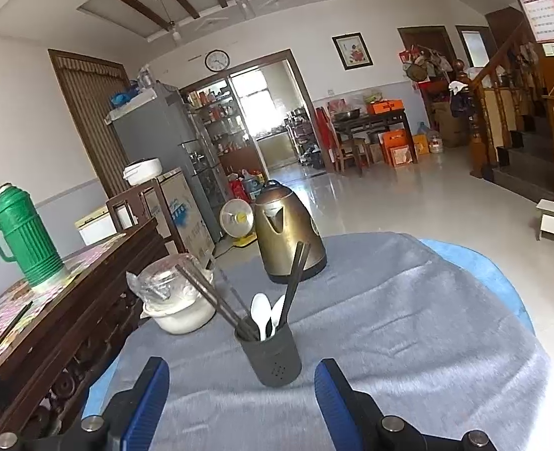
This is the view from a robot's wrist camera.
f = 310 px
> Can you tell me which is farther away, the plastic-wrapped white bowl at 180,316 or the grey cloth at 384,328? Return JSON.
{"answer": "plastic-wrapped white bowl"}
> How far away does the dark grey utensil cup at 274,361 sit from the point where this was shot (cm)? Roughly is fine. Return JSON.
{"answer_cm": 42}
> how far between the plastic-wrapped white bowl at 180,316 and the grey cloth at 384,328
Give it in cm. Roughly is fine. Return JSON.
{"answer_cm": 42}
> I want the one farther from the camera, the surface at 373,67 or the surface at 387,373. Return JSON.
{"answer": "surface at 373,67"}
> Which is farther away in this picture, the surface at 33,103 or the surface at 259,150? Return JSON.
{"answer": "surface at 259,150"}
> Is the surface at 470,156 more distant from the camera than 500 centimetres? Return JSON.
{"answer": false}
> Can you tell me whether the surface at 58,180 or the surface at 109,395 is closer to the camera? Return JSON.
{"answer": "surface at 109,395"}
